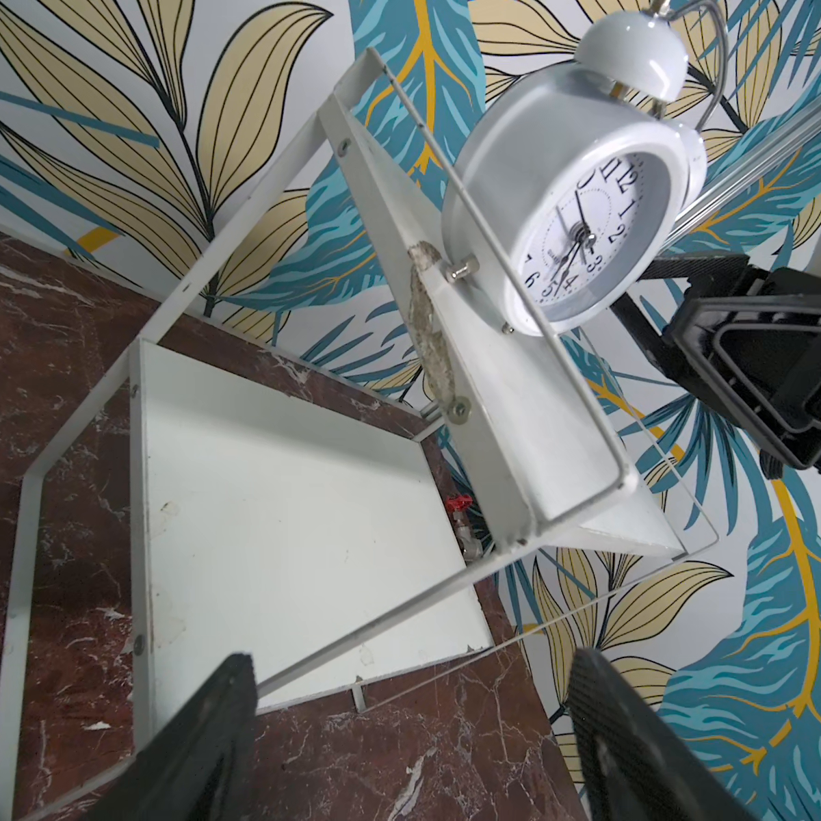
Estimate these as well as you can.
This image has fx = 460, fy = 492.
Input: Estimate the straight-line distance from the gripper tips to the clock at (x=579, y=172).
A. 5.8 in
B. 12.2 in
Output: A. 5.8 in
